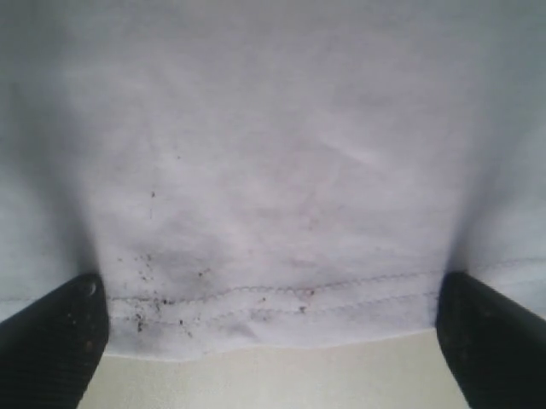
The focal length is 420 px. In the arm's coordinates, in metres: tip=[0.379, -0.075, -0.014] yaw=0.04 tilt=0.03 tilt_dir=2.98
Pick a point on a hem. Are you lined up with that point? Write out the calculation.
Hem: pixel (273, 308)
Where the gripper would land: (276, 305)
Offset right in the picture ≈ -0.001 m
Offset up in the picture ≈ 0.000 m
Picture right, in the arm's axes = (cos(yaw), sin(yaw)) = (cos(0.04), sin(0.04)) = (0.999, 0.040)
Picture up, in the arm's axes = (-sin(yaw), cos(yaw)) = (-0.040, 0.999)
Move = offset right × picture right + offset up × picture up = -0.001 × (0.999, 0.040) + 0.000 × (-0.040, 0.999) = (-0.001, 0.000) m
New position = tip + move = (0.379, -0.075) + (-0.001, 0.000) = (0.378, -0.075) m
Length of the move = √((-0.001)² + 0.000²) = 0.001 m
Lined up (within 0.02 m)? 0.001 < 0.02, so yes
